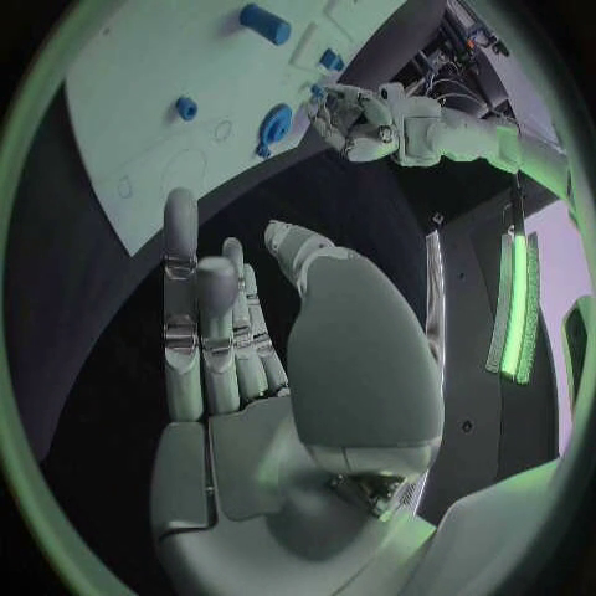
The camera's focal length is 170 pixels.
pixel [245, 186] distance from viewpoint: 33.9 cm.
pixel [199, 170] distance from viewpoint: 16.7 cm.
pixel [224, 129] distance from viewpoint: 14.7 cm.
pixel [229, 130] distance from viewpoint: 15.4 cm.
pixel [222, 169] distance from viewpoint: 20.6 cm.
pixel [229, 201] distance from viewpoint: 31.5 cm.
